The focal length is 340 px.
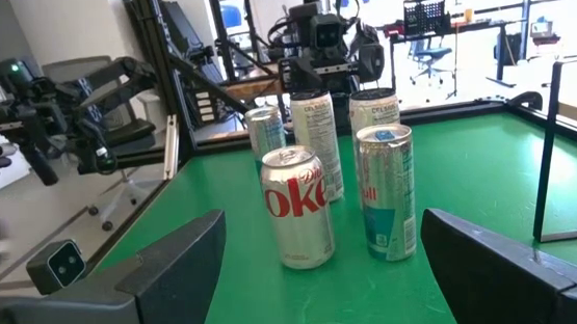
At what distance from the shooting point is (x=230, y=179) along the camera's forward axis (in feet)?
2.132

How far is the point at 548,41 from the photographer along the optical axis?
3.352 meters

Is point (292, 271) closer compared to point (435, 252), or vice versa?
point (435, 252)

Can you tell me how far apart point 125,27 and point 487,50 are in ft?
12.081

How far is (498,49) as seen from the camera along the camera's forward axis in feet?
11.060

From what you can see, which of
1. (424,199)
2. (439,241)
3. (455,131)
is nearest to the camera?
(439,241)

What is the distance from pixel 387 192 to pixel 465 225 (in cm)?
24.5

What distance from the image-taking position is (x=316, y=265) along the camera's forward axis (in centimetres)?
36.7

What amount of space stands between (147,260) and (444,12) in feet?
12.830

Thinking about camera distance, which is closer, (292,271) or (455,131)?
(292,271)

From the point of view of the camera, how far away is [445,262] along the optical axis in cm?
9.1

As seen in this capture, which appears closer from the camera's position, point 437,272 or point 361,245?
point 437,272

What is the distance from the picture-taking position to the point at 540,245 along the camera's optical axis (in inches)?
13.10

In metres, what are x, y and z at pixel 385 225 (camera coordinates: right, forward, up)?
(0.099, 0.342, -0.066)

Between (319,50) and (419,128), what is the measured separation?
0.326 meters

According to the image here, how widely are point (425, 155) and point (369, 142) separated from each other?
0.336m

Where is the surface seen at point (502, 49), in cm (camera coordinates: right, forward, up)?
(218.2, 336.8, 114.8)

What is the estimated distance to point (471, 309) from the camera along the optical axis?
80 mm

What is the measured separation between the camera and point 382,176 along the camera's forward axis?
1.055ft

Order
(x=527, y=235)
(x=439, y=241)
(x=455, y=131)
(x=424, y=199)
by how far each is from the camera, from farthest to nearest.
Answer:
(x=455, y=131) → (x=424, y=199) → (x=527, y=235) → (x=439, y=241)

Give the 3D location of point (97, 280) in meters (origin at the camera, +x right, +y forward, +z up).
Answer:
(-0.036, 0.063, -0.022)

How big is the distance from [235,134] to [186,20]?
3014 mm

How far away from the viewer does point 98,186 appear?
118.19 inches
